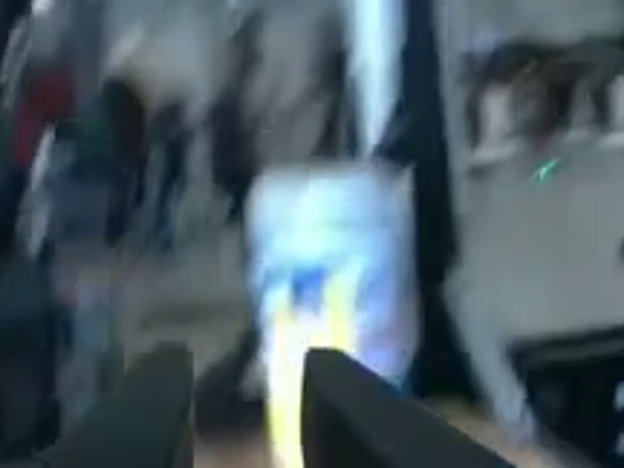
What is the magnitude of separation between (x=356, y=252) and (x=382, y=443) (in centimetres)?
57.5

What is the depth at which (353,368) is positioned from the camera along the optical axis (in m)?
0.103

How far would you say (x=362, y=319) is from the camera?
0.661 metres

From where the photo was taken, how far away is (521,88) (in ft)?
12.119

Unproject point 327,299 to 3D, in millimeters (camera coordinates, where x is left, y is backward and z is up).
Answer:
(-9, -655, -45)

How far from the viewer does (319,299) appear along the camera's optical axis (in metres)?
0.655

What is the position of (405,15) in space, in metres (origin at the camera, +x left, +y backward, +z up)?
(-0.082, -0.869, 0.198)

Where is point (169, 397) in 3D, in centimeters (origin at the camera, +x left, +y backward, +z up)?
(1.4, -8.9, -1.6)

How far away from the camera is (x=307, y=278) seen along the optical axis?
65.5cm

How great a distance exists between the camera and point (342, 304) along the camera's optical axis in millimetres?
656

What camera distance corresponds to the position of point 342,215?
2.148 feet

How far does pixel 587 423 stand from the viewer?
2.987 ft

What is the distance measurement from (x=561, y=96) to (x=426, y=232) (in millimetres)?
3077

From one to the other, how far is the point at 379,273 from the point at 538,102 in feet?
10.472

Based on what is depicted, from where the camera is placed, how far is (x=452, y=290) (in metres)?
0.798
